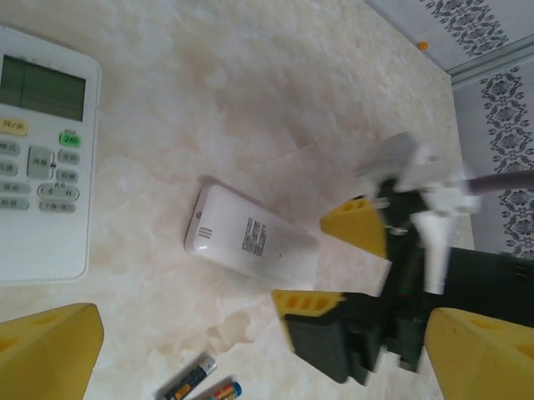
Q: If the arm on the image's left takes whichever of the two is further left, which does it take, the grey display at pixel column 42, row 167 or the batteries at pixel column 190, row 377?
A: The grey display.
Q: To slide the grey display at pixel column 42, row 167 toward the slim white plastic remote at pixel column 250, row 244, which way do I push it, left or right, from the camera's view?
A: Right.
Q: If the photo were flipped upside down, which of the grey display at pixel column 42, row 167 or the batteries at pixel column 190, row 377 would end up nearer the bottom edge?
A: The grey display.
